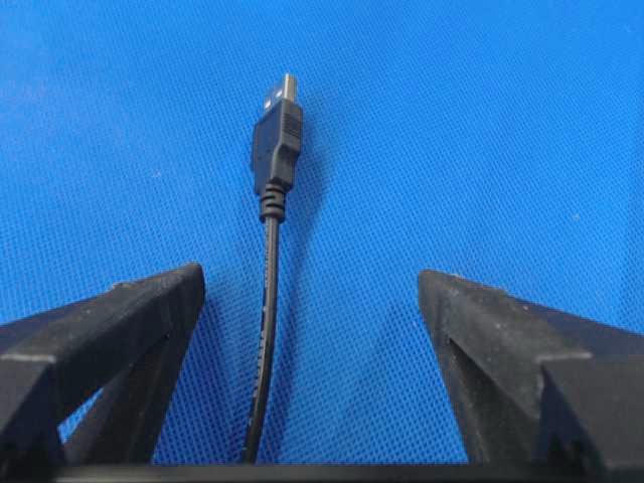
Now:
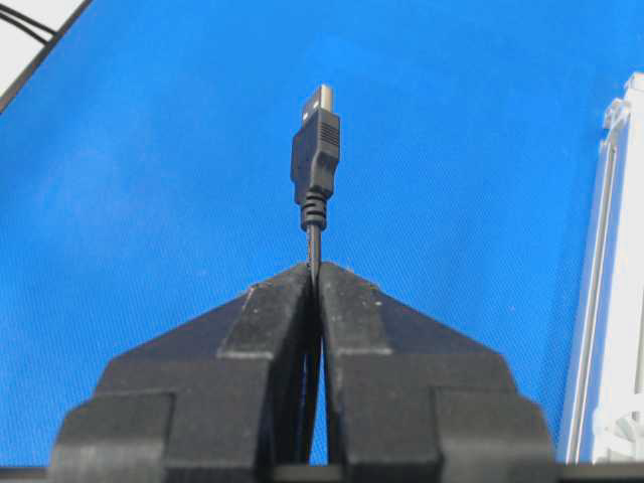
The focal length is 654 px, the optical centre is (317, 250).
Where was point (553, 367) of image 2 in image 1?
[636, 291]
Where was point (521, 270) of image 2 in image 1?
[584, 169]
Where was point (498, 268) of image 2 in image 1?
[554, 167]
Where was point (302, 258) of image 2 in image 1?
hidden
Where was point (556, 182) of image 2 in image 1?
[622, 66]
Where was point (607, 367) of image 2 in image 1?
out of view
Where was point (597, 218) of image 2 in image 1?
out of view
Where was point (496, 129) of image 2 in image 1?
[541, 5]
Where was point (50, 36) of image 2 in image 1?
out of view
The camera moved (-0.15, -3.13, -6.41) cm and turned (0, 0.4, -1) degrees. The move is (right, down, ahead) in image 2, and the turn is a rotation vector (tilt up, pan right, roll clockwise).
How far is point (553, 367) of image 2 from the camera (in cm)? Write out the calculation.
In image 1: (636, 291)
Lens distortion: small
Without the rotation = (636, 291) rotated by (0, -0.4, 1) degrees = (630, 296)
Disparity in x = 630 - 553 = 77 px
Pixels from centre = 630 - 317 = 313 px
Depth = (focal length * move right - pixels from centre * move ahead) / disparity = (654 * (-0.15) - 313 * (-6.41)) / 77 = (-98.1 - (-2006.33)) / 77 = 1908.23 / 77 = 24.8 cm
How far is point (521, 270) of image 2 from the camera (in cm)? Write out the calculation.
In image 1: (584, 169)
Lens distortion: small
Without the rotation = (584, 169) rotated by (0, -0.4, 1) degrees = (580, 174)
Disparity in y = 174 - 270 = -96 px
Pixels from centre = 174 - 250 = -76 px
Depth = (focal length * move down - pixels from centre * move ahead) / disparity = (654 * (-3.13) - (-76) * (-6.41)) / (-96) = (-2047.02 - 487.16) / (-96) = -2534.18 / (-96) = 26.4 cm
